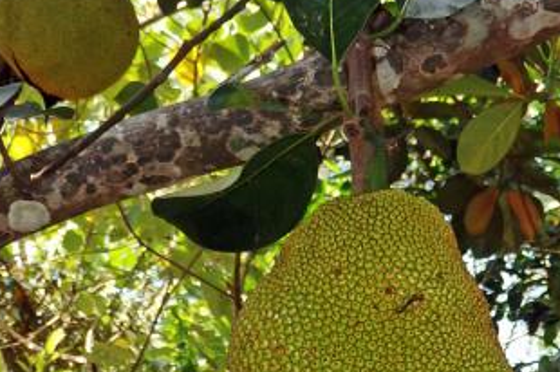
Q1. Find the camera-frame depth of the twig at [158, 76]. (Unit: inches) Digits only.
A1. 66.6

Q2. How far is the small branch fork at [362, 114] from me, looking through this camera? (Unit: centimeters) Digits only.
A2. 146.2

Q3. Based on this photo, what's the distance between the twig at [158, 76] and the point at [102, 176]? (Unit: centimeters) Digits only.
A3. 12.6

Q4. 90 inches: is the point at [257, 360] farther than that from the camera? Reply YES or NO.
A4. NO

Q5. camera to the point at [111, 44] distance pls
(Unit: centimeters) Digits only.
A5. 212.6

